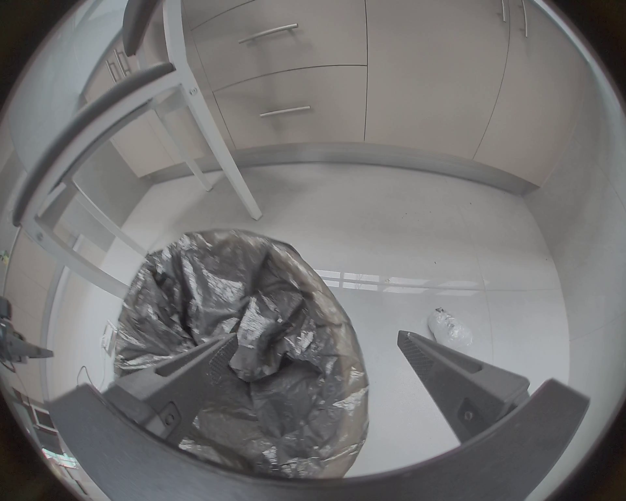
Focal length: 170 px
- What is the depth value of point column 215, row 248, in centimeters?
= 12.2
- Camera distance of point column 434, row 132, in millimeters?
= 363
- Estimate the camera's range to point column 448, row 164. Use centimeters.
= 47.6
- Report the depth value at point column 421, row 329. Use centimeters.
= 28.4
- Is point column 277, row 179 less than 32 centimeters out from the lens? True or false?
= false
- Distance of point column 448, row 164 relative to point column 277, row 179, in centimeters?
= 64.2
